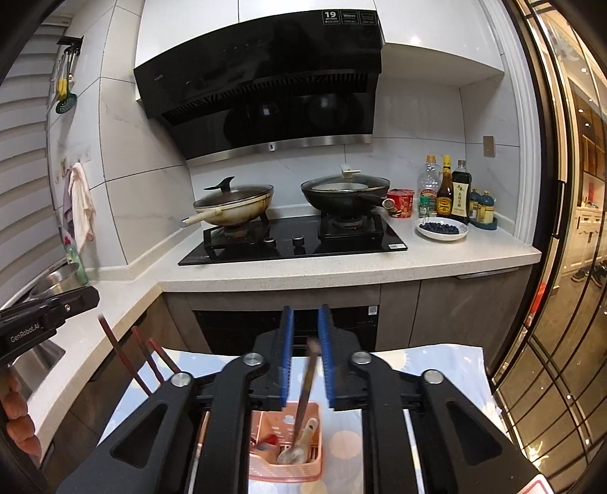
Could you work out the distance between pixel <472, 202> and pixel <267, 417>? [inches] Format: JSON
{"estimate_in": 40.4}

What's the spatial distance between pixel <229, 99> and pixel <285, 117>? [inches] Format: JSON
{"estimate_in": 9.6}

Estimate the camera's range to pixel <472, 202>. [inches] Format: JSON
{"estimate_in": 31.1}

Depth estimate for pixel <285, 117>, please. [inches] Format: JSON
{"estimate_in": 33.2}

Which has more distance from the camera: pixel <267, 417> or pixel <191, 163>? Format: JSON
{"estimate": "pixel <191, 163>"}

Judging from the image, how far is pixel <191, 163> from pixel <165, 247>? [inches] Format: JSON
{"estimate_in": 17.7}

Can you tell me which is farther away, pixel <229, 99> or pixel <165, 247>? Format: JSON
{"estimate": "pixel <165, 247>"}

